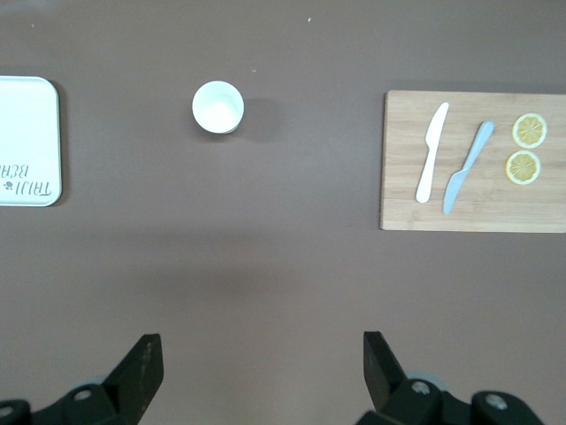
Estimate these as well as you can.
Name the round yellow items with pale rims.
Lemon slices
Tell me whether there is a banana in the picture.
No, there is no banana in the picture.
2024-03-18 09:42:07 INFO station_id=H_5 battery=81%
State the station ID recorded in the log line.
The station ID is H_5.
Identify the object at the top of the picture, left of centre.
A white cup
Depth estimate for the board @ x=407, y=204, please.
590 millimetres
